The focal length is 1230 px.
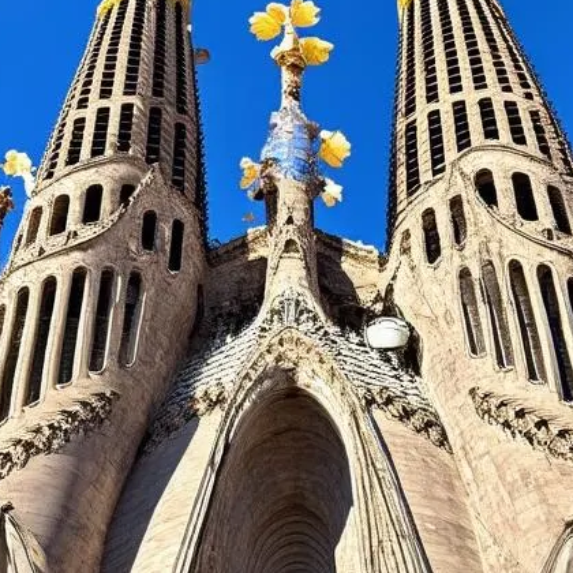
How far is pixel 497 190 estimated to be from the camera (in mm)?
23090

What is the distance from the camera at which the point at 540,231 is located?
71.8 feet

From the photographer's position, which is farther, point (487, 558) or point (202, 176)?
point (202, 176)

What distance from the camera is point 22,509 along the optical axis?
18.0m

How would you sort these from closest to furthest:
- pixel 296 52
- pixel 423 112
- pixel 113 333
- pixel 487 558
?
1. pixel 487 558
2. pixel 113 333
3. pixel 423 112
4. pixel 296 52

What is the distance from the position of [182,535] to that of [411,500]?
3369 millimetres

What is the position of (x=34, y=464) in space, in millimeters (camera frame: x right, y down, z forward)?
(-3800, 2673, 18821)

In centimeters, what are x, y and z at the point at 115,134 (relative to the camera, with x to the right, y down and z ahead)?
(-354, -314, 2526)

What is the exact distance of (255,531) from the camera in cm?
1974

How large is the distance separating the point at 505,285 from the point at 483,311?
618 millimetres

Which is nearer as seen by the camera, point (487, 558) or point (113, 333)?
point (487, 558)

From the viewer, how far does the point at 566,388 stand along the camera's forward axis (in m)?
19.7

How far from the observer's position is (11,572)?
17.1m

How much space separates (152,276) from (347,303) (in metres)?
4.62

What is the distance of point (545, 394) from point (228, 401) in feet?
16.1

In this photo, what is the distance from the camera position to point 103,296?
72.5 feet

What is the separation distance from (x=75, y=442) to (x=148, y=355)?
2.73 metres

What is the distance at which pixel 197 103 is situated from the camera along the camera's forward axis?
96.3ft

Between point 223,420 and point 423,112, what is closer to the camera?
point 223,420

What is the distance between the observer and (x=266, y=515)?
20040 millimetres

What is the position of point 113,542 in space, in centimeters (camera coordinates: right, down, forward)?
(-265, 391, 1921)

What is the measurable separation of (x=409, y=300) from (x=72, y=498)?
774 cm

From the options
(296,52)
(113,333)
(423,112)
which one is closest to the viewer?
(113,333)
